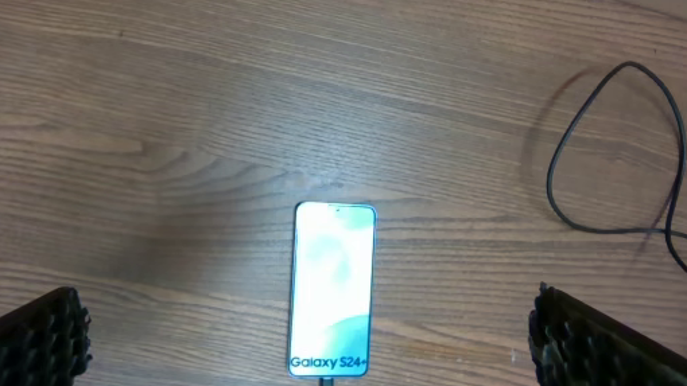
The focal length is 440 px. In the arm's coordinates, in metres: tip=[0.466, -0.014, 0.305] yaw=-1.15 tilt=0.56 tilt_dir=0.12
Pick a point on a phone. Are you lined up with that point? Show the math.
Phone: pixel (336, 226)
Going straight down, the gripper lands at: (232, 221)
Error right in the picture ≈ 0.094 m
Error up in the picture ≈ -0.004 m
Picture right, in the arm's axes = (cos(yaw), sin(yaw)) = (cos(-1.15), sin(-1.15)) = (0.408, -0.913)
Picture up, in the arm's axes = (-sin(yaw), cos(yaw)) = (0.913, 0.408)
Move = error right * picture right + error up * picture up = 0.094 * (0.408, -0.913) + (-0.004) * (0.913, 0.408) = (0.035, -0.087) m
Target = tip + move = (0.466, -0.014) + (0.035, -0.087) = (0.501, -0.101) m
Distance to move = sqrt(0.035^2 + (-0.087)^2) = 0.094 m
Lined up (within 0.02 m)? 0.094 >= 0.02, so no
